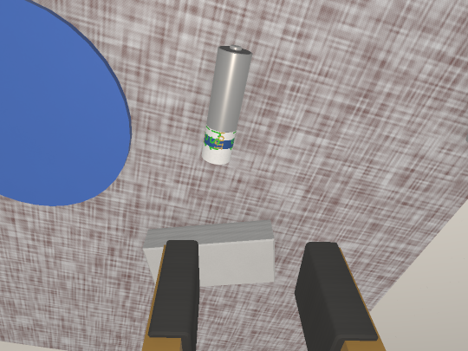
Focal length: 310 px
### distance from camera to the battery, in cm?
12.9 cm

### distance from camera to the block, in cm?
17.2 cm

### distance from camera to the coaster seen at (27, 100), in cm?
14.1 cm

